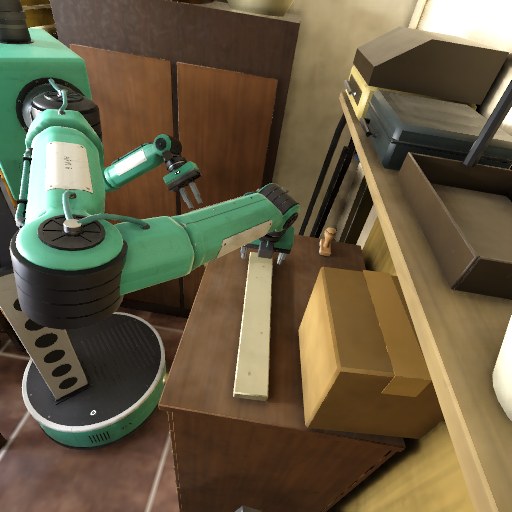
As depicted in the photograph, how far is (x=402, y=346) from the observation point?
1.471ft

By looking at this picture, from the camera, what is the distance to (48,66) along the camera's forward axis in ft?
1.973

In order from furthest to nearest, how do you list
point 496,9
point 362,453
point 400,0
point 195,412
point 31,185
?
point 400,0
point 496,9
point 362,453
point 195,412
point 31,185

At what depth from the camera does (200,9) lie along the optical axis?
0.985 metres

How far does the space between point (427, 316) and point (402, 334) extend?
192 millimetres

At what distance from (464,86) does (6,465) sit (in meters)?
2.015

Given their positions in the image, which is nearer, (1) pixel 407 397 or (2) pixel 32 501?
(1) pixel 407 397

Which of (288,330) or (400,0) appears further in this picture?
(400,0)

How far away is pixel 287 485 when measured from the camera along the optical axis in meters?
0.742

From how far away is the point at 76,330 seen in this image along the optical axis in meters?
1.528

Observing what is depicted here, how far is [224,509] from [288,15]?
5.500 feet

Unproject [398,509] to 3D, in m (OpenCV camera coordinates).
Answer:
(0.257, 0.457, 0.574)

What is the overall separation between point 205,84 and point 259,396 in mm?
1031

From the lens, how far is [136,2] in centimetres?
99.2

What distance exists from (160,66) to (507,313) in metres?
1.201

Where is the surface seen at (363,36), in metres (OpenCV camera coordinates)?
(0.431, -0.880, 1.276)

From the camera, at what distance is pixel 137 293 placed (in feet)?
6.172

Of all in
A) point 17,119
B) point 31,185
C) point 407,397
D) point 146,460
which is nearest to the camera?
point 31,185

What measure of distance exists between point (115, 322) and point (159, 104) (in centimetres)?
104.2

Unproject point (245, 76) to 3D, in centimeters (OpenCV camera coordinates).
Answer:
(-3.6, -61.1, 108.4)

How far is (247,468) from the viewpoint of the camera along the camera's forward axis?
2.289 feet

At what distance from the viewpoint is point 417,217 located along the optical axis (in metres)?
0.419

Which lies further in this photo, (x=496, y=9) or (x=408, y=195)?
(x=496, y=9)
